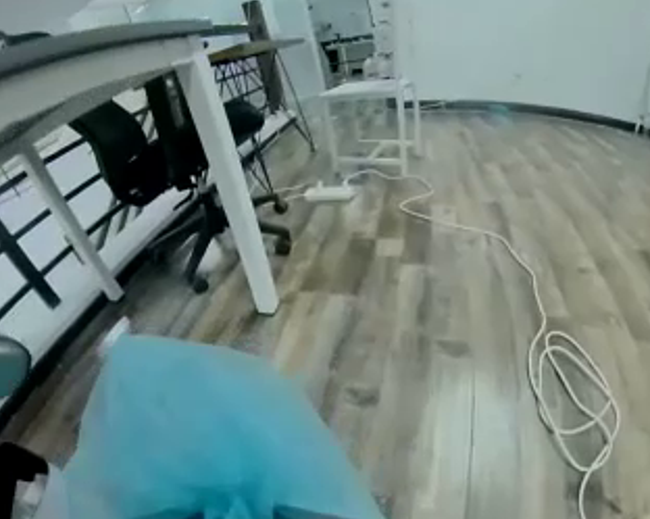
Q1. The spot at pixel (498,451) is it farther from camera than the spot at pixel (494,167)?
A1. No.

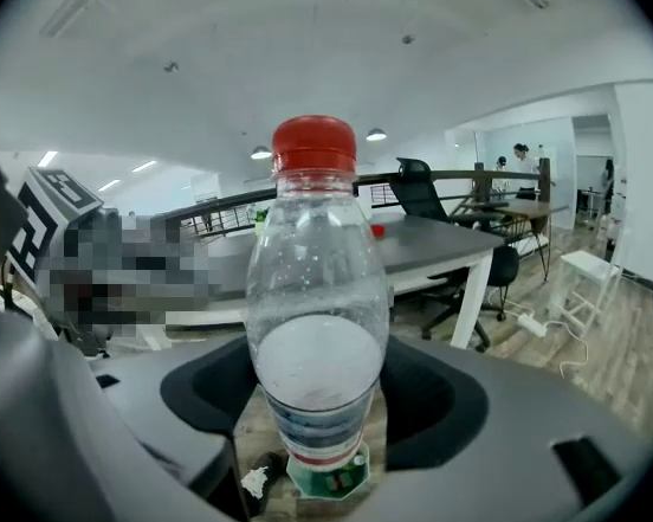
Q2. The spot at pixel (291,152) is it farther from camera than the spot at pixel (448,231)?
A2. No.

